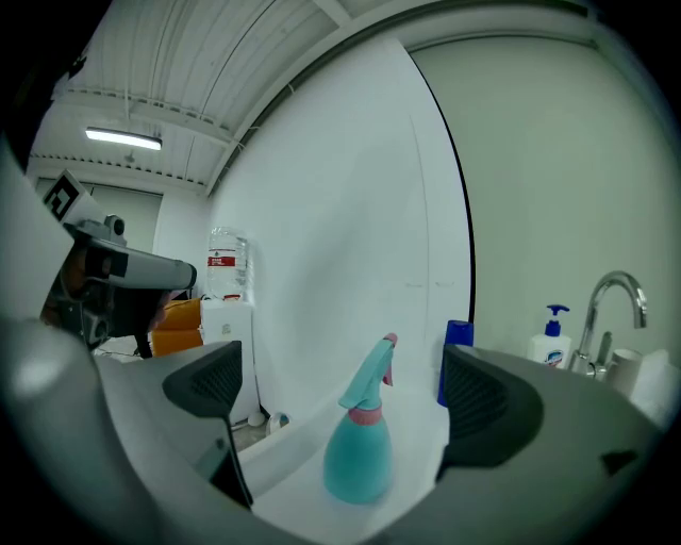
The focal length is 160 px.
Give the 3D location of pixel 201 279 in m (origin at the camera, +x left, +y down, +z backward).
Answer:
(2.751, 0.206, -2.562)

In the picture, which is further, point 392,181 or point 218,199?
point 218,199

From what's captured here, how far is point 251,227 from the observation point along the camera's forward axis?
0.993 metres

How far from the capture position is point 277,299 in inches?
28.53

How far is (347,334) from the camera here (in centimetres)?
47.6

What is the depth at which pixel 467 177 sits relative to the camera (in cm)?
31.5

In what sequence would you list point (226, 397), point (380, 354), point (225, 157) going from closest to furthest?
point (226, 397), point (380, 354), point (225, 157)

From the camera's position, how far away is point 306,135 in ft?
2.315

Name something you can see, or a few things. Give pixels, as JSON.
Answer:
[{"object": "spray bottle", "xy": [362, 442]}]

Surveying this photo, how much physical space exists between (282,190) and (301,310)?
2.077 feet

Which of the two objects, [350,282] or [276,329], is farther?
[276,329]

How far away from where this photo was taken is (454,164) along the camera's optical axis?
12.24 inches

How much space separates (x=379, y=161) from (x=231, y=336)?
1.087 meters

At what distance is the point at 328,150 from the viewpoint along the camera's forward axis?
59.0 centimetres

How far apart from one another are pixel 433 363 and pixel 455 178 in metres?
0.451

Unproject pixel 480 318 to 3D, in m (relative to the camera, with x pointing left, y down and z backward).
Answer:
(-0.317, 0.114, -0.290)

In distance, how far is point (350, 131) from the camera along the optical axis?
0.524 metres

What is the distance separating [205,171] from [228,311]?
3.011 metres
